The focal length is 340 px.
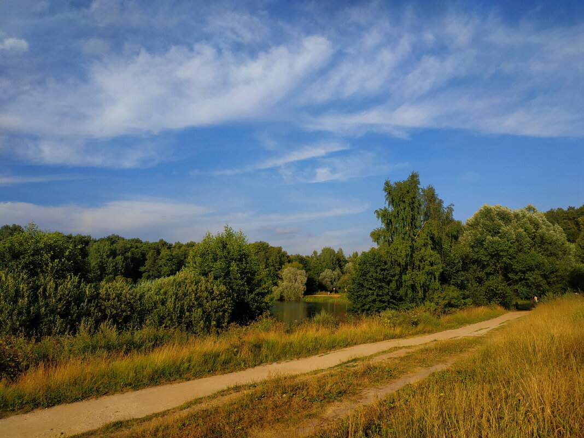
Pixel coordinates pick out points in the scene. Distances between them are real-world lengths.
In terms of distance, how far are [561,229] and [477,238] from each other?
18.9 m

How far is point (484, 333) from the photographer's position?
49.9 feet

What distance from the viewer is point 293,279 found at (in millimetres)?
73812

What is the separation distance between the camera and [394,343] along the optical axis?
13.3m

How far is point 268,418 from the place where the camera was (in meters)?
5.54

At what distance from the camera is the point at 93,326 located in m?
11.6

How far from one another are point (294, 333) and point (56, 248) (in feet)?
43.3

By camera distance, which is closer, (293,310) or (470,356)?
(470,356)

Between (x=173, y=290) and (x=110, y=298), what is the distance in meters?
2.87

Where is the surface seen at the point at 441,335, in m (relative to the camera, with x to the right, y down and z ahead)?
(6.87, 5.37, 15.54)

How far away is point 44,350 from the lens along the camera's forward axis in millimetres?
8625

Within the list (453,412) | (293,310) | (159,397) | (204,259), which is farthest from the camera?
(293,310)

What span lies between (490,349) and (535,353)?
5.12 feet

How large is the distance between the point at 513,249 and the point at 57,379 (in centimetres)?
3685

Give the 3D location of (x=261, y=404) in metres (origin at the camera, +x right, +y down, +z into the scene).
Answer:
(-0.55, 3.38, 6.12)

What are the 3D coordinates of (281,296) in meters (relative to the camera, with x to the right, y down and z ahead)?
(-2.15, 16.35, 71.44)

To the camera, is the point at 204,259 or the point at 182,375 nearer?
the point at 182,375

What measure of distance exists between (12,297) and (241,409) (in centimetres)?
1003

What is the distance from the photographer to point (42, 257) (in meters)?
16.5

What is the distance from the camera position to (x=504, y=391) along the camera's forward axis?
5.38 meters

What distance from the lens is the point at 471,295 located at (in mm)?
32250

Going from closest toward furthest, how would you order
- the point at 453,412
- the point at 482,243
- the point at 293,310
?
the point at 453,412
the point at 482,243
the point at 293,310

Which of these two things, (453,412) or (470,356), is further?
(470,356)
